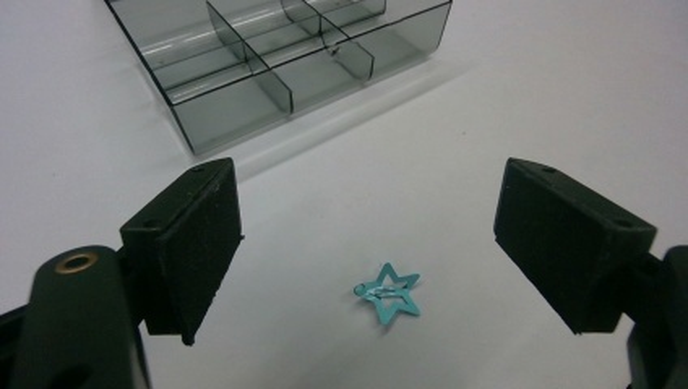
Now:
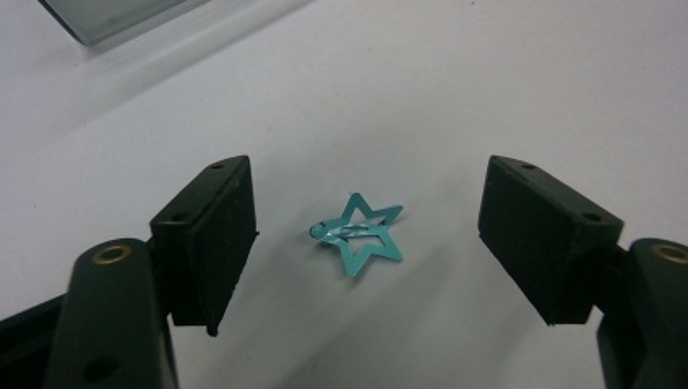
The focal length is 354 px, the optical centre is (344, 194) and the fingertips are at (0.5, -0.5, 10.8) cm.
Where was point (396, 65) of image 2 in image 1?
[412, 174]
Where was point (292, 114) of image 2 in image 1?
[337, 206]
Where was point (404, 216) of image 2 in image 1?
[421, 282]
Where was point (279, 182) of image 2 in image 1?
[328, 254]
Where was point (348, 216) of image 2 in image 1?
[381, 280]
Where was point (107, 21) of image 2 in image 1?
[210, 140]
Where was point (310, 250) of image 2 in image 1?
[353, 305]
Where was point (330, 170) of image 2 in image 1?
[367, 247]
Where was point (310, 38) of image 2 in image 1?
[350, 154]
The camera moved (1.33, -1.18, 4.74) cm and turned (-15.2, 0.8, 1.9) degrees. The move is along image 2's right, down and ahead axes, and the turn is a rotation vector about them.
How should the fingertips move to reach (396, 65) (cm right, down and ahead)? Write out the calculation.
Match in image 1: (412, 174)
Lens distortion: small
Without the rotation = (412, 174) rotated by (15.2, -0.8, -1.9) degrees = (408, 74)
Shift in x = 408 − 396 = 12 px
Pixels from centre = 408 − 344 = 64 px
Depth = (focal length × move right − pixels from centre × move ahead) / shift = (354 × 1.33 − 64 × 4.74) / 12 = (470.82 − 303.36) / 12 = 167.46 / 12 = 14.0 cm
Right of the camera = (x − centre x) × depth / focal length = (396 − 344) × 14.0 / 354 = 2.1 cm
Down from the camera = (y − centre y) × depth / focal length = (65 − 194) × 14.0 / 354 = -5.1 cm
Offset = (right, down, depth) − fingertips = (2.1, -5.1, 14.0) − (0.5, -0.5, 10.8) = (1.6, -4.6, 3.2) cm
Would closing now pinch that exact spot? no
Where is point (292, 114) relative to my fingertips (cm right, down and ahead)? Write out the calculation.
Match in image 1: (337, 206)
Lens distortion: small
Without the rotation = (337, 206) rotated by (15.2, -0.8, -1.9) degrees = (331, 111)
Shift in x = 331 − 292 = 39 px
Pixels from centre = 331 − 344 = -13 px
Depth = (focal length × move right − pixels from centre × move ahead) / shift = (354 × 1.33 − (-13) × 4.74) / 39 = (470.82 − (-61.62)) / 39 = 532.44 / 39 = 13.7 cm
Right of the camera = (x − centre x) × depth / focal length = (292 − 344) × 13.7 / 354 = -2.0 cm
Down from the camera = (y − centre y) × depth / focal length = (114 − 194) × 13.7 / 354 = -3.1 cm
Offset = (right, down, depth) − fingertips = (-2.0, -3.1, 13.7) − (0.5, -0.5, 10.8) = (-2.5, -2.6, 2.9) cm
Would closing now pinch that exact spot? no
